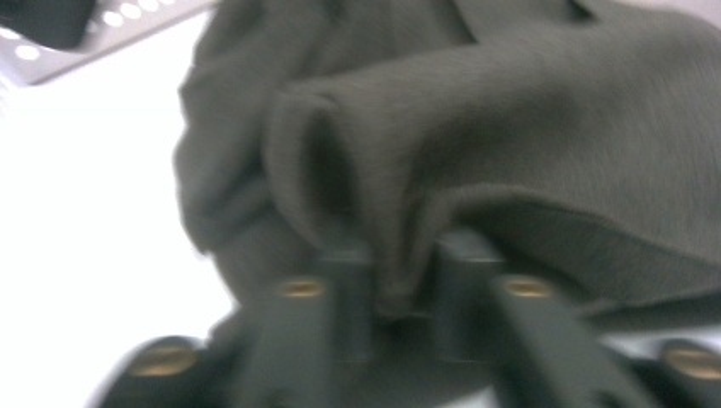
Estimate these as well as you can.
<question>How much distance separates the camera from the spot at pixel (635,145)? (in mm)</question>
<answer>approximately 130 mm</answer>
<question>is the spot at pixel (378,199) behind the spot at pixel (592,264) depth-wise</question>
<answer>no</answer>
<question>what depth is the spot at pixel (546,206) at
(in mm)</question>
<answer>approximately 108 mm</answer>
